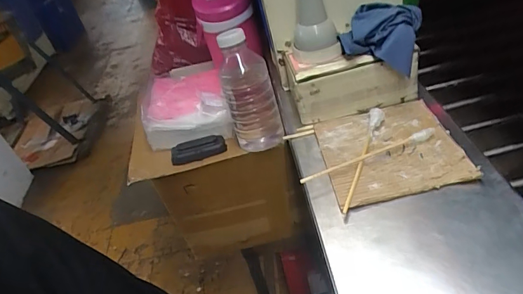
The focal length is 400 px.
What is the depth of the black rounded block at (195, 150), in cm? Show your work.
Edges: (171, 156), (225, 142)
Actual size ≈ 11.0 cm
Size in the image = √((225 - 171)² + (156 - 142)²) = 56 px
Depth = focal length · actual size / size in the image = 400 · 11.0 / 56 = 78.6 cm
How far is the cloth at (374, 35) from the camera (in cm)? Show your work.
Edges: (337, 35), (412, 51)
Actual size ≈ 11.6 cm
Size in the image = √((412 - 337)² + (51 - 35)²) = 77 px
Depth = focal length · actual size / size in the image = 400 · 11.6 / 77 = 60.3 cm
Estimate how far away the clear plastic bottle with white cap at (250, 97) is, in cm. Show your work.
Edges: (229, 29), (264, 150)
Actual size ≈ 23.0 cm
Size in the image = √((264 - 229)² + (150 - 29)²) = 126 px
Depth = focal length · actual size / size in the image = 400 · 23.0 / 126 = 73.0 cm
